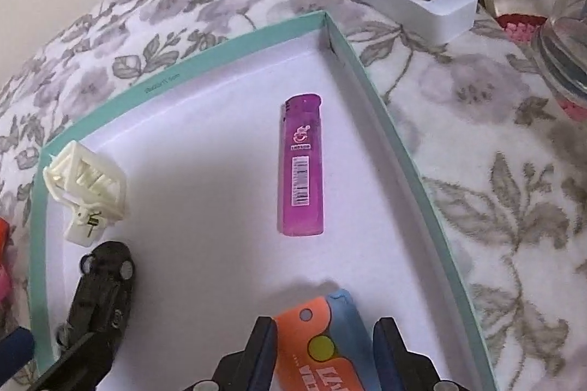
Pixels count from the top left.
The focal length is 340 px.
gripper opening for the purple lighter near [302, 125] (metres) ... 0.019
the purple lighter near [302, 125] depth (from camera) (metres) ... 0.168
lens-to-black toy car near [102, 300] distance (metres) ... 0.144
